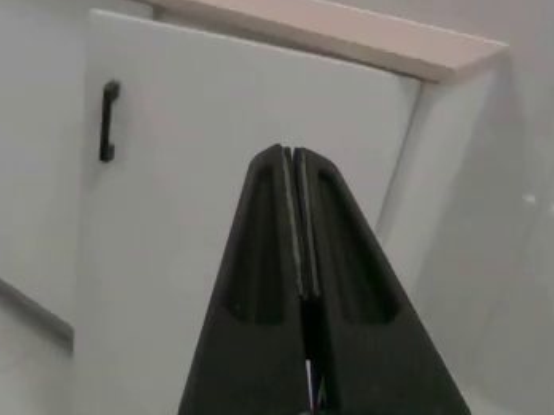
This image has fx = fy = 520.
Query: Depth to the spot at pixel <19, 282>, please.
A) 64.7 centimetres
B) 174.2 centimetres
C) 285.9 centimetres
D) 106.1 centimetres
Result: D
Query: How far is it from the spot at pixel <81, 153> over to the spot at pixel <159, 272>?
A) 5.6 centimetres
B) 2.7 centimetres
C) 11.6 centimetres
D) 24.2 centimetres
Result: D
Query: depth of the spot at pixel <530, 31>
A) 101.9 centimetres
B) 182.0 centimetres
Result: A
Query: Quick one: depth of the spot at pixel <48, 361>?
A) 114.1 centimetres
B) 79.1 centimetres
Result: A
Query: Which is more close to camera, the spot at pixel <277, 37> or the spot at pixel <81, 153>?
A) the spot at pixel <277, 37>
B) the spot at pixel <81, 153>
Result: A
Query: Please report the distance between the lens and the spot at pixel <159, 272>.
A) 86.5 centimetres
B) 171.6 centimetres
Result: A
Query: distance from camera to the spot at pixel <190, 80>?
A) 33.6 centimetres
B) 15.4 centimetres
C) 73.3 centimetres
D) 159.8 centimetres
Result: C
